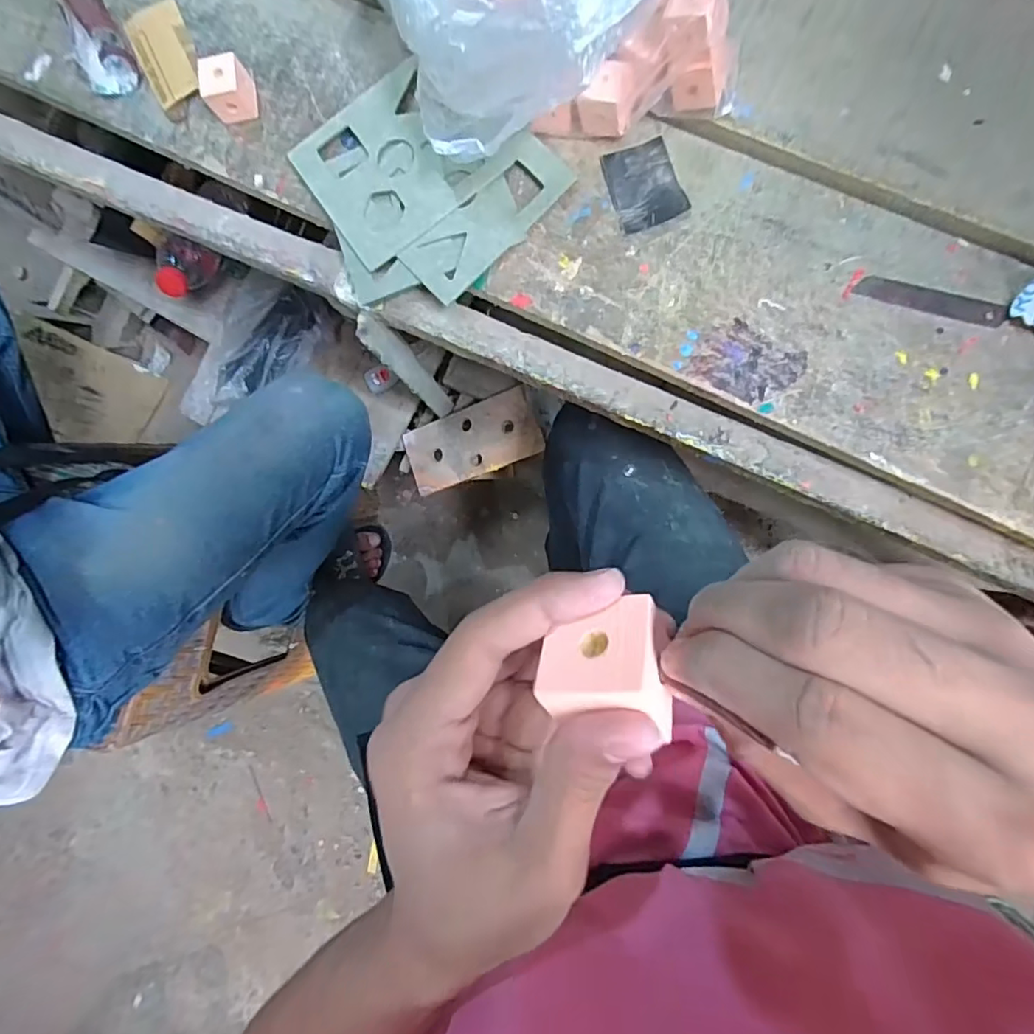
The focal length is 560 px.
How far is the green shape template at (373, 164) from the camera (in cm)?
42.9
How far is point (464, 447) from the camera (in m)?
0.732
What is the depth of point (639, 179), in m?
0.412
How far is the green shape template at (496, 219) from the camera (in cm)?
42.0
